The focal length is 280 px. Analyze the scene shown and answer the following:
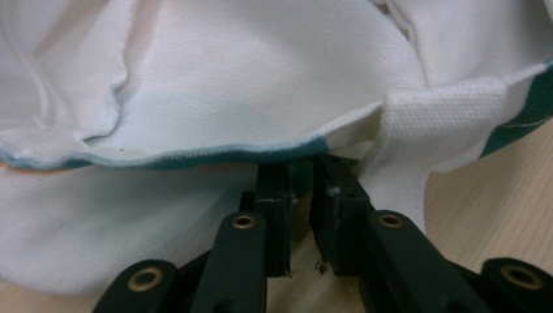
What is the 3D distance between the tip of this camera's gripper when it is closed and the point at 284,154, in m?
0.028

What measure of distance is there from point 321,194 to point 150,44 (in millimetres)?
131

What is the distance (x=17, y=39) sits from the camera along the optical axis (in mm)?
171

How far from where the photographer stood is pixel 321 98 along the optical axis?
11.5 centimetres

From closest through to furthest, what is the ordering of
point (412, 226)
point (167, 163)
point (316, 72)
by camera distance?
1. point (412, 226)
2. point (167, 163)
3. point (316, 72)

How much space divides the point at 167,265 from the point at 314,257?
2.41 inches

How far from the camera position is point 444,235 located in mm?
113

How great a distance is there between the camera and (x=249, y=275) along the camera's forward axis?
0.054 metres

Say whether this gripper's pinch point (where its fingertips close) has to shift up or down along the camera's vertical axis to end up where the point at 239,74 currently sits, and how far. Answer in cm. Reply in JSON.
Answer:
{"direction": "up", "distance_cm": 4.5}

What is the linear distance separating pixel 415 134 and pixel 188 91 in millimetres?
104

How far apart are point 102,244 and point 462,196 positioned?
0.463ft

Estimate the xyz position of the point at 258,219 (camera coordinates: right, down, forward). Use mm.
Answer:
(-4, 16, 71)

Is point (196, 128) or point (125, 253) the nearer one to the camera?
point (125, 253)

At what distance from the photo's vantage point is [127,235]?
9.5 centimetres

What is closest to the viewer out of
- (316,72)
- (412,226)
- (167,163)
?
(412,226)

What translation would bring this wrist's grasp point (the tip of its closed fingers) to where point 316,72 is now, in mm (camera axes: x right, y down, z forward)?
(7, -43, 4)

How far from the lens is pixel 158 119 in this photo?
131mm

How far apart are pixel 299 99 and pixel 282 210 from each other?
0.058 metres

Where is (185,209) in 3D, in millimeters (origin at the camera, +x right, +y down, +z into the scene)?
(-32, 19, 100)

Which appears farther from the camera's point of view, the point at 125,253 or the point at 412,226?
the point at 125,253

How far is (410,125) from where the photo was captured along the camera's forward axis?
71 mm

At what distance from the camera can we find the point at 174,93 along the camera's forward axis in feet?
0.452

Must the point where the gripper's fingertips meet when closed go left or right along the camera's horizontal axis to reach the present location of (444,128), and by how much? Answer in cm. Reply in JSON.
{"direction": "right", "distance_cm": 3.2}

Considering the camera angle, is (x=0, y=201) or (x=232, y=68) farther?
(x=232, y=68)

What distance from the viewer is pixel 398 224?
6.8cm

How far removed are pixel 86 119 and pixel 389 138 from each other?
0.133 metres

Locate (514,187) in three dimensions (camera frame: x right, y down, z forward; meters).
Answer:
(0.105, 0.013, 0.124)
